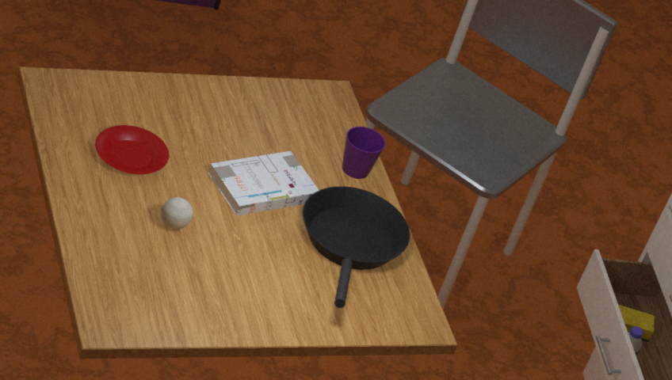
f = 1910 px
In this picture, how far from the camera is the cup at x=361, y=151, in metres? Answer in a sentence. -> The range from the camera to the cup at x=361, y=151 is 4.22 metres.
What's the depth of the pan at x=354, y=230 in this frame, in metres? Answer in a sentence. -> Relative to the camera, the pan at x=354, y=230 sits at a depth of 4.15 metres.
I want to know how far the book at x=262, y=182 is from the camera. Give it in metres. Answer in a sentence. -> Along the camera's viewing axis, the book at x=262, y=182 is 4.15 metres out.
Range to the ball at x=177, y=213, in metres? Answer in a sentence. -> The ball at x=177, y=213 appears at a camera distance of 3.96 metres.
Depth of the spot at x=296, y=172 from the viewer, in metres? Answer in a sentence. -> The distance between the lens and the spot at x=296, y=172 is 4.20 metres.
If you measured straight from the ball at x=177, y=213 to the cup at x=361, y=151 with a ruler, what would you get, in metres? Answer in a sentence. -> A straight line from the ball at x=177, y=213 to the cup at x=361, y=151 would be 0.49 metres long.
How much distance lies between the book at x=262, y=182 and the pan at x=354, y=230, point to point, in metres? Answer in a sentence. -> The estimated distance from the pan at x=354, y=230 to the book at x=262, y=182 is 0.23 metres.
